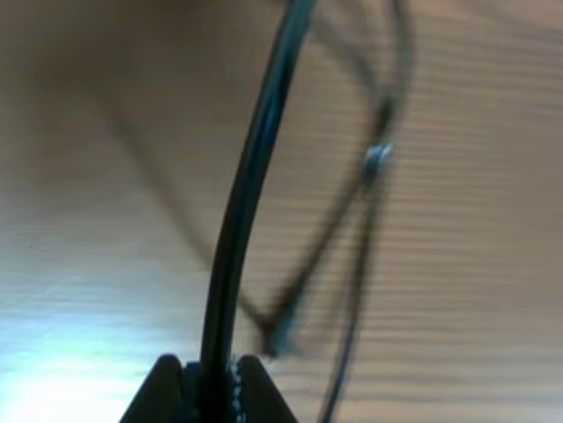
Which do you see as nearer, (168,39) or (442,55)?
(168,39)

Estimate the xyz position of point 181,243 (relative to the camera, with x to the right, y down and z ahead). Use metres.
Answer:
(-0.037, 0.012, 0.187)

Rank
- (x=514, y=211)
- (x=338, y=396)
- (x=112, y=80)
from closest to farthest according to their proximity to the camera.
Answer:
1. (x=112, y=80)
2. (x=338, y=396)
3. (x=514, y=211)

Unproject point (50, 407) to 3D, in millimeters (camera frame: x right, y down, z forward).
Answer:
(-81, 69, 173)

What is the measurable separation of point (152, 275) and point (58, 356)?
0.141ft

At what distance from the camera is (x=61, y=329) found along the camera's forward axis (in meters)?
0.172

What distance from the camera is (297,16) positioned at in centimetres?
19.6

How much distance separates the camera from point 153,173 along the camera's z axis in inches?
7.11

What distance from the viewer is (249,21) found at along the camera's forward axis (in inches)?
7.48

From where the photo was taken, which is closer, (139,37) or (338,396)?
(139,37)

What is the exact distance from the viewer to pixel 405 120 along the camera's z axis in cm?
22.0

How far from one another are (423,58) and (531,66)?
0.057 metres

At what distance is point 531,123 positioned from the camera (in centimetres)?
24.6

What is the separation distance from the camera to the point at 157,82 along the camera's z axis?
17.9 centimetres

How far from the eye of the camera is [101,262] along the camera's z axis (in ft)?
0.577

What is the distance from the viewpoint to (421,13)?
219mm

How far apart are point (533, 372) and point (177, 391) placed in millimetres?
226

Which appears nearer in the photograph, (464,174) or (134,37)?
(134,37)

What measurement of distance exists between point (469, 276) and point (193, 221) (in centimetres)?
12.7

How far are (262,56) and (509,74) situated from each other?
0.377 feet

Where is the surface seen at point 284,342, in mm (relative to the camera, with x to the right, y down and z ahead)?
(0, 51, 206)

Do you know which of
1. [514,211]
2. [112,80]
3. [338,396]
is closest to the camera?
[112,80]

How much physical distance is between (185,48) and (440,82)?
0.357ft
